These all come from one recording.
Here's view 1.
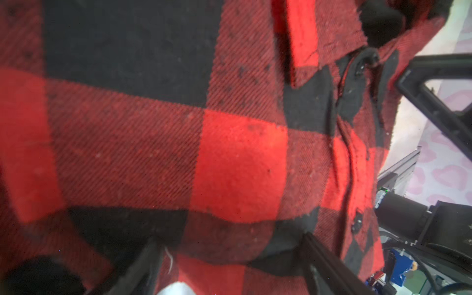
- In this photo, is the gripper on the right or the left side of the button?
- left
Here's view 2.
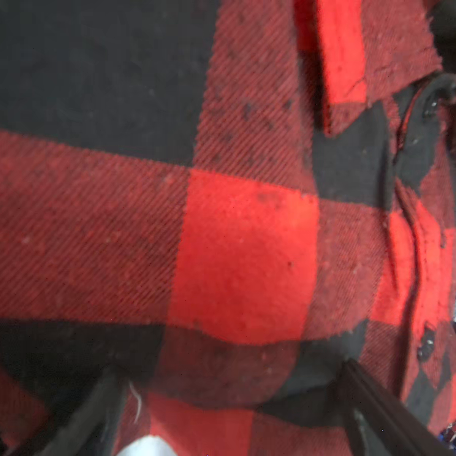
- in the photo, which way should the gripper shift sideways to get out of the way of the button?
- left
